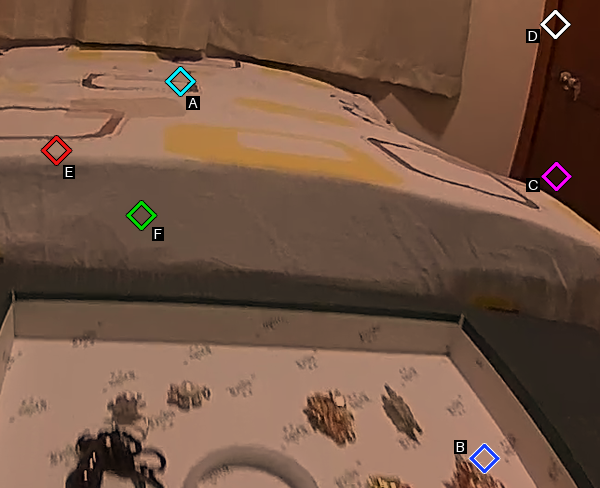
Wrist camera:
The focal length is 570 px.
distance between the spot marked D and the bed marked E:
2.140 m
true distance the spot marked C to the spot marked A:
1.731 m
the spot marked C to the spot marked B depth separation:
1.958 m
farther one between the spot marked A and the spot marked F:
the spot marked A
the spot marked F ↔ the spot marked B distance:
0.370 m
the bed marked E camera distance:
0.538 m
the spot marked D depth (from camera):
2.030 m
